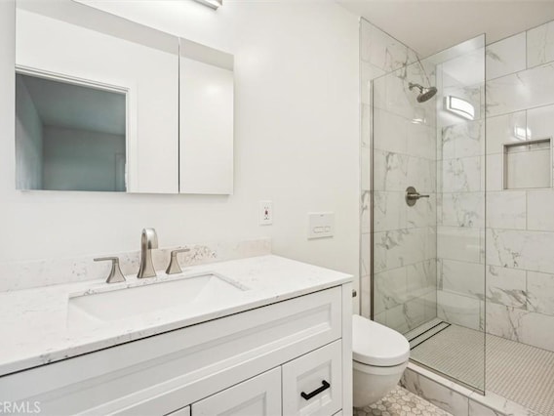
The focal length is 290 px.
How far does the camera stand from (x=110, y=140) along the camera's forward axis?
1.07 meters

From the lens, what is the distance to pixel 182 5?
3.98ft

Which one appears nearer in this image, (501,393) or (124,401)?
(124,401)

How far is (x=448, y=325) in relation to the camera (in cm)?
201

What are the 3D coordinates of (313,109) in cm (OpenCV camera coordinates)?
(21, -56, 166)

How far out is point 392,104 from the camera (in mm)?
2001

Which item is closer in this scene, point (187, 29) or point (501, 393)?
point (187, 29)

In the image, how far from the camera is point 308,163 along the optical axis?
5.40 feet

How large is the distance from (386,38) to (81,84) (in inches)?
77.8

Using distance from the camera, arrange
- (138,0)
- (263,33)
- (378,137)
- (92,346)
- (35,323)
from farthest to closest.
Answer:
(378,137)
(263,33)
(138,0)
(35,323)
(92,346)

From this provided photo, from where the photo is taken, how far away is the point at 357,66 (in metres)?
1.90

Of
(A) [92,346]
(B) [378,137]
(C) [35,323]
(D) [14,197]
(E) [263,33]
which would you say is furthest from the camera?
(B) [378,137]

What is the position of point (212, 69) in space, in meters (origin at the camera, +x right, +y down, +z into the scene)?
(-0.28, -0.60, 1.27)

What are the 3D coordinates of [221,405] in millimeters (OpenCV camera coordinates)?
(-137, 493, 728)

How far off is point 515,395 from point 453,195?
119 centimetres

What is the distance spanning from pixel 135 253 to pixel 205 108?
2.16ft

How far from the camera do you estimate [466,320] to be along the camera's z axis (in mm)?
1951

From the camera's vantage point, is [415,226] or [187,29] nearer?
[187,29]

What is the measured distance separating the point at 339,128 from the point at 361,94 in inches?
12.9

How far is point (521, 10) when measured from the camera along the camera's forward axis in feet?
6.06

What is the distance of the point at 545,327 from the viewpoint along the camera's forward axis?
201 cm

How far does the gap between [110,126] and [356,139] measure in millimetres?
1407

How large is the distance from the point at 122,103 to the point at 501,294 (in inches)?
109
